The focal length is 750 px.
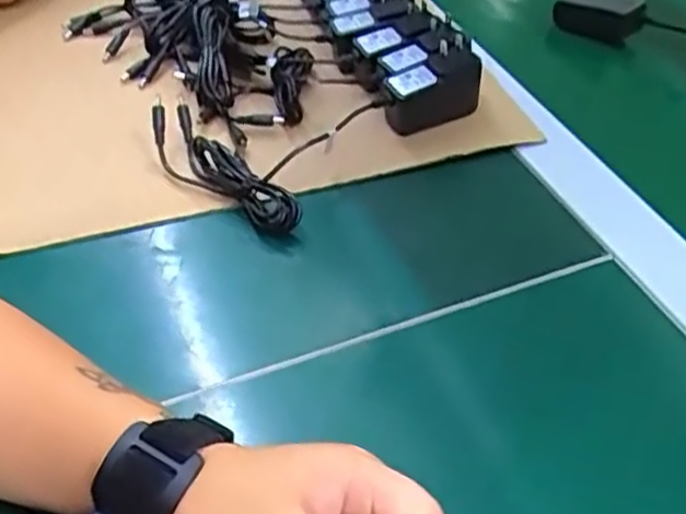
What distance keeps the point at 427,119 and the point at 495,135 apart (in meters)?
0.049

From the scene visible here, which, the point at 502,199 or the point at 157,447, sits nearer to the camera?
the point at 157,447

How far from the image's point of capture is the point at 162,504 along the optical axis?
28.9cm

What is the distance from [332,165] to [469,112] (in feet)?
0.398

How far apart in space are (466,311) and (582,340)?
0.224ft

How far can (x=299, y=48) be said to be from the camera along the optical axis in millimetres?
599

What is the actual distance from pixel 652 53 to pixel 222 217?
404 mm

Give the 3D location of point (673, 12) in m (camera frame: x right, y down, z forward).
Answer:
(0.269, -0.199, 0.608)

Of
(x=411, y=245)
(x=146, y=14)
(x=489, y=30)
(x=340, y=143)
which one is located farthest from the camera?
(x=489, y=30)

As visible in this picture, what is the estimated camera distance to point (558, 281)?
441 mm

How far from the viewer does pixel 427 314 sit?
1.387ft

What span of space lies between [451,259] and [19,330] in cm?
24.0

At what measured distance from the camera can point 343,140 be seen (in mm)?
509

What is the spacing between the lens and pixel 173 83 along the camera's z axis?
580 millimetres

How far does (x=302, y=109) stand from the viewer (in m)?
0.554

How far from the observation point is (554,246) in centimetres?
47.1

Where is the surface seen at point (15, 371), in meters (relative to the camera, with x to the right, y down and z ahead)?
(-0.139, 0.049, 0.324)

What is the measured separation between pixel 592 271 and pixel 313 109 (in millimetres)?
249

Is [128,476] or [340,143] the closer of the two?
[128,476]

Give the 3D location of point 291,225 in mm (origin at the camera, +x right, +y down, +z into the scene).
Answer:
(-32, -19, 470)

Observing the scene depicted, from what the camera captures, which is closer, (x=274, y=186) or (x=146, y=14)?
(x=274, y=186)

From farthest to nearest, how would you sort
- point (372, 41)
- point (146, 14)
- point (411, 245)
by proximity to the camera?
point (146, 14)
point (372, 41)
point (411, 245)

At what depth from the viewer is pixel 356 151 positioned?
1.675ft
